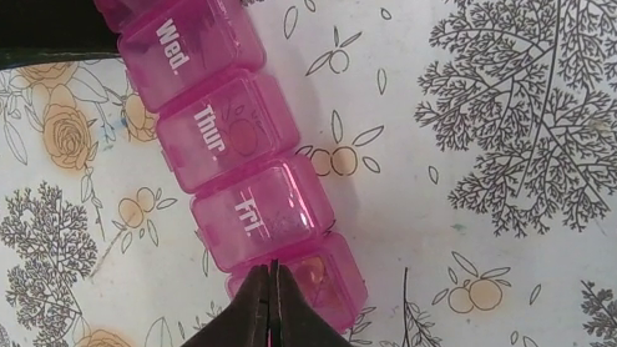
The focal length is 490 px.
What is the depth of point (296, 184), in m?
0.146
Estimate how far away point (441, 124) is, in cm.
14.7
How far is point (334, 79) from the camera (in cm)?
15.6
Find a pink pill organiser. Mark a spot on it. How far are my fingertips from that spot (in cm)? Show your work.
Where the fingertips would meet: pixel (271, 275), depth: about 14.9 cm
Pink pill organiser: pixel (191, 48), depth: about 14.7 cm
Ahead = object depth - fingertip depth = 14.7 - 14.9 = -0.2 cm
Right of the fingertips: about -2.4 cm
Down from the fingertips: about -6.9 cm
Straight-line distance = sqrt(ahead^2 + right^2 + down^2) = sqrt((-0.2)^2 + (-2.4)^2 + (-6.9)^2) = 7.3 cm
